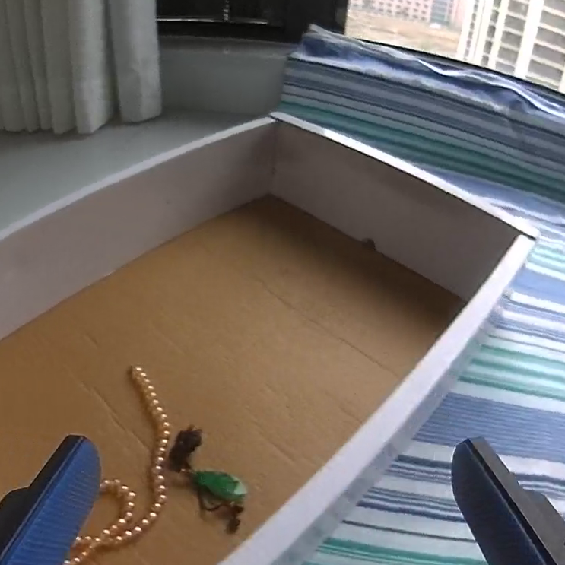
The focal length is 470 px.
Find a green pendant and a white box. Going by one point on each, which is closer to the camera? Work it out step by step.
Green pendant: pixel (223, 487), depth ~ 28.8 cm
White box: pixel (422, 222), depth ~ 42.9 cm
Depths: 28.8 < 42.9
Answer: green pendant
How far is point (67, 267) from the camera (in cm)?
39.0
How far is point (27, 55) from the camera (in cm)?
60.0
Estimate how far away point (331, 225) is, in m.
0.512
